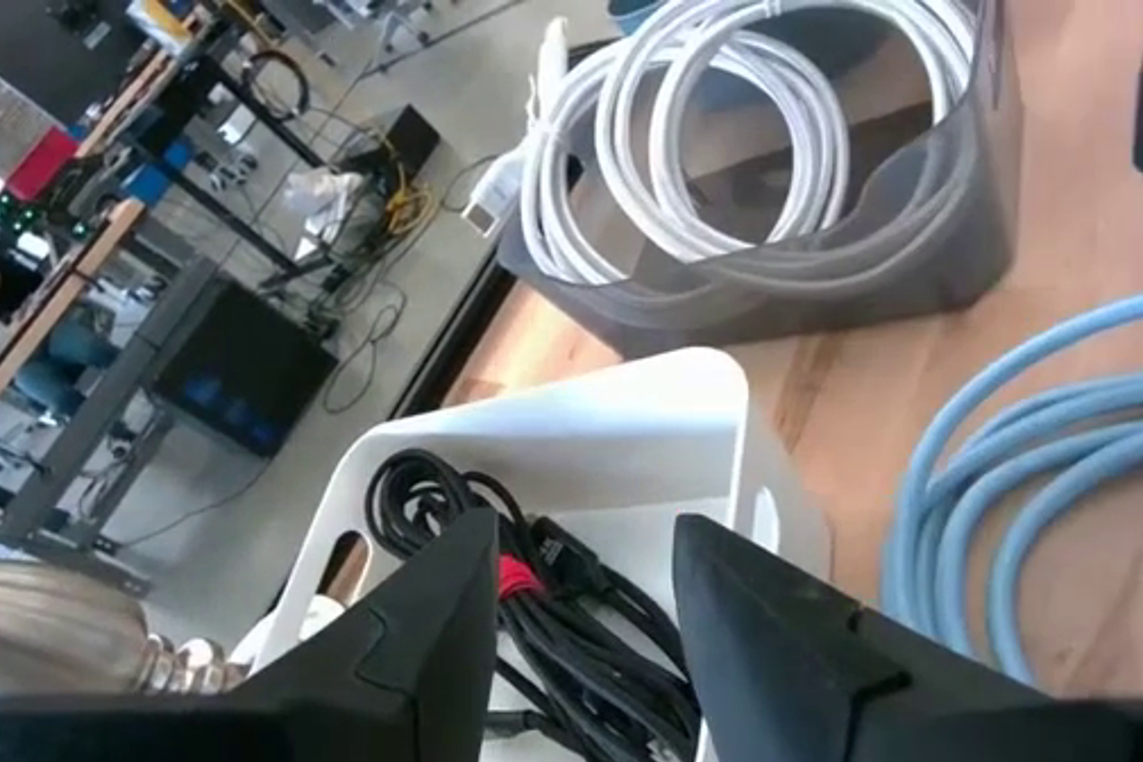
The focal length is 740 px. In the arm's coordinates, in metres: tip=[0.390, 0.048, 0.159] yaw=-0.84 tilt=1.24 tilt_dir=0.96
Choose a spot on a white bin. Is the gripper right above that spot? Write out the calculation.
White bin: at (631, 445)
Going straight down, the gripper lands: below the image
Offset right in the image ≈ -0.034 m
Offset up in the image ≈ 0.124 m
Image right, in the arm's axes = (cos(yaw), sin(yaw)) = (cos(-0.84), sin(-0.84)) = (0.667, -0.745)
Image up, in the arm's axes = (-sin(yaw), cos(yaw)) = (0.745, 0.667)
Move = offset right × image right + offset up × image up = -0.034 × (0.667, -0.745) + 0.124 × (0.745, 0.667) = (0.070, 0.108) m
Target = tip + move = (0.390, 0.048) + (0.070, 0.108) = (0.460, 0.156) m
Length of the move = √(0.070² + 0.108²) = 0.129 m
Lined up (within 0.02 m)? 0.129 ≥ 0.02, so no
